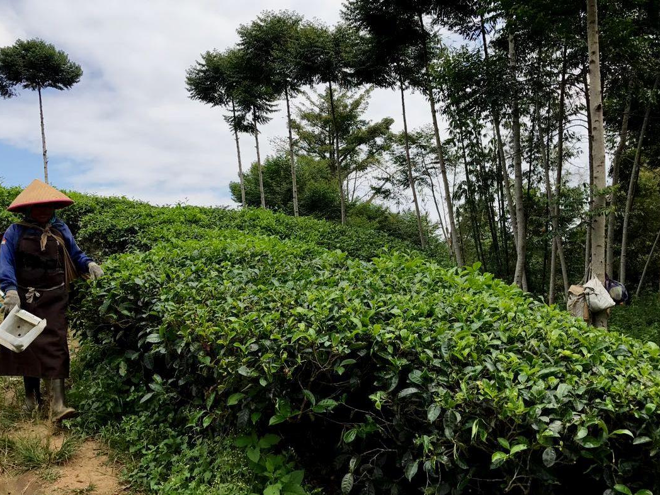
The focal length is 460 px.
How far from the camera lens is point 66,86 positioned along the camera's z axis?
3141cm

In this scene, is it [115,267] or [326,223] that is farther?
[326,223]

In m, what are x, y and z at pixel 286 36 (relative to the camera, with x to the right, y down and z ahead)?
(-1.93, -9.17, 19.86)

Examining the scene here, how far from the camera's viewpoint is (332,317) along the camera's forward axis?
2452 millimetres

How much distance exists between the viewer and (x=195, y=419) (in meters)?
2.60

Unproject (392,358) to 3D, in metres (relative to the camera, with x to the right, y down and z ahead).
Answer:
(0.28, 0.50, 2.10)

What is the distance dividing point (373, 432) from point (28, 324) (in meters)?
2.39

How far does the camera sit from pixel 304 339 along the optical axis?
7.40 feet

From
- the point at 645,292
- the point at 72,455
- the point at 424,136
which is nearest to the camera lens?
the point at 72,455

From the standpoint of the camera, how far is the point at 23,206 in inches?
129

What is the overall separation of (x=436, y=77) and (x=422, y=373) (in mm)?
9597

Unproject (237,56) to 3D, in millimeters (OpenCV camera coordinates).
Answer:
(-4366, -8913, 21237)

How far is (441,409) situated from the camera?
1952mm

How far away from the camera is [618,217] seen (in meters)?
16.0

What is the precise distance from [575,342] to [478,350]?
2.14 feet

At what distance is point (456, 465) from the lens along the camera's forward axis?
200 cm

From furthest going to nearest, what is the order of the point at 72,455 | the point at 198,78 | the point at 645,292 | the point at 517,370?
the point at 198,78, the point at 645,292, the point at 72,455, the point at 517,370

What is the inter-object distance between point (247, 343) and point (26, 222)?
227 centimetres

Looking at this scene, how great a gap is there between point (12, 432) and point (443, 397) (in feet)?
9.01

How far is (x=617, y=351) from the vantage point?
96.6 inches

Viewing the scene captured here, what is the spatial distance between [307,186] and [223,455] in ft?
79.8

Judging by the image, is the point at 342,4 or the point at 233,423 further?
the point at 342,4

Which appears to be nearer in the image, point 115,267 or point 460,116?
point 115,267
